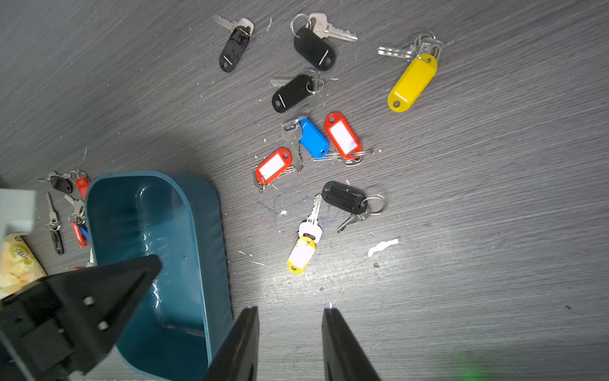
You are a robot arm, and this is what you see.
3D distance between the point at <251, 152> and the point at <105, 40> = 27.2 cm
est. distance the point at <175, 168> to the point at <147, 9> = 19.2 cm
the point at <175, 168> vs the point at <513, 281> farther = the point at <175, 168>
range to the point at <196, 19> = 27.1 cm
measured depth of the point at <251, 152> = 28.0 cm
